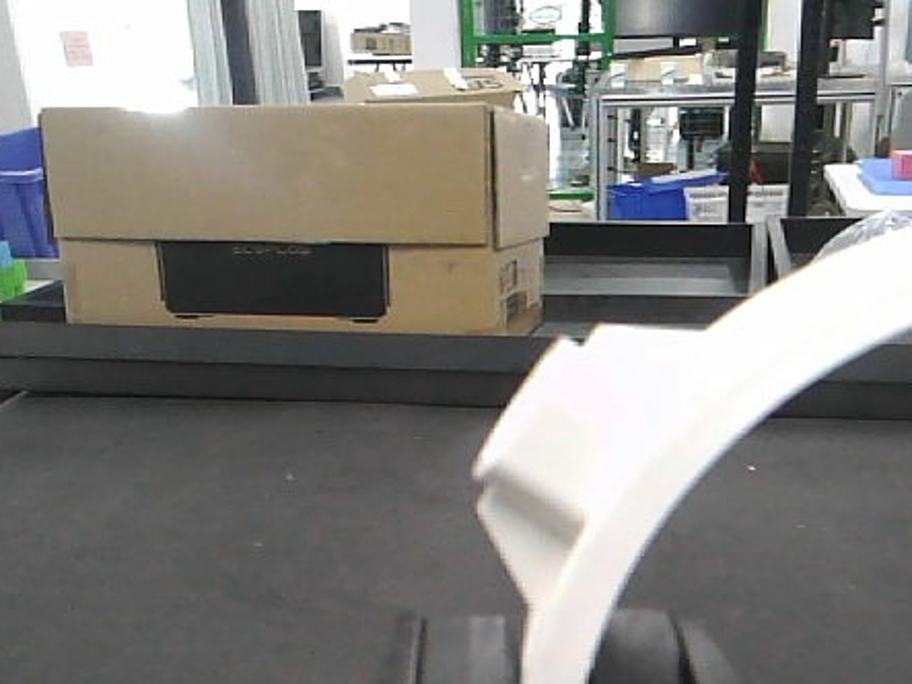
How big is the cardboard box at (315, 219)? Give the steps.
Actual size ≈ 49.5 cm
Opposite edges: (53, 223), (545, 217)
Size in the image = √((545 − 53)² + (223 − 217)²) = 492 px
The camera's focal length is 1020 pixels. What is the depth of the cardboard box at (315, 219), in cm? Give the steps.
Depth = focal length × actual size ÷ size in the image = 1020 × 49.5 ÷ 492 = 102.6 cm
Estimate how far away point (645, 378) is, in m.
0.099
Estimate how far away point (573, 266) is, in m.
1.672
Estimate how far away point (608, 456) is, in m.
0.094
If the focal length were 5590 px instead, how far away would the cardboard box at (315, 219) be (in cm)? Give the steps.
Depth = focal length × actual size ÷ size in the image = 5590 × 49.5 ÷ 492 = 562.4 cm
